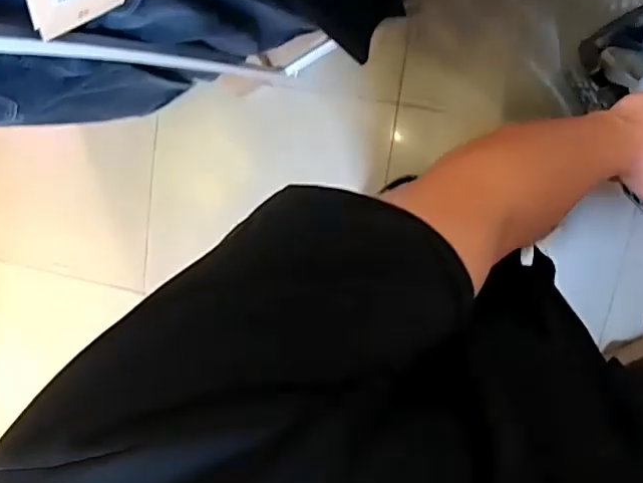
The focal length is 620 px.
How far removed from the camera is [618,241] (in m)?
1.398

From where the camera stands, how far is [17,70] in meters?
0.611

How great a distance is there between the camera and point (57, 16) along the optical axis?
524mm

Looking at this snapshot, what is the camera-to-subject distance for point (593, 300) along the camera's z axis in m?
1.374

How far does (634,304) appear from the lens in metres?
1.339
